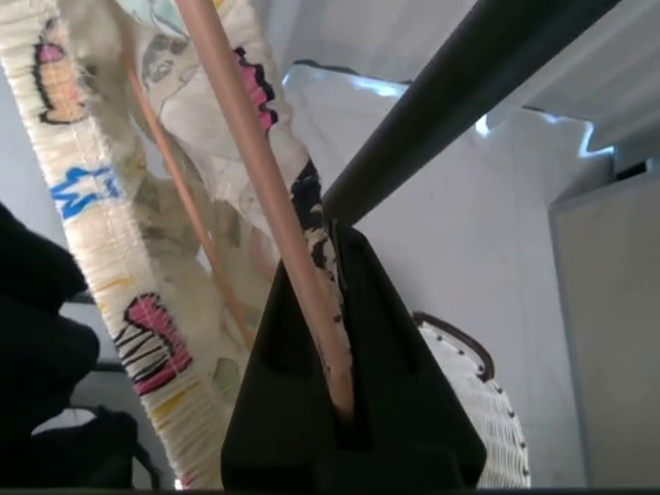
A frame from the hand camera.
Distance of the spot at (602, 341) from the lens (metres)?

1.20 m.

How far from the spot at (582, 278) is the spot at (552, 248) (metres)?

0.12 m.

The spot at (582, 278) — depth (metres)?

1.27 m.

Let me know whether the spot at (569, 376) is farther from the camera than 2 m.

No.

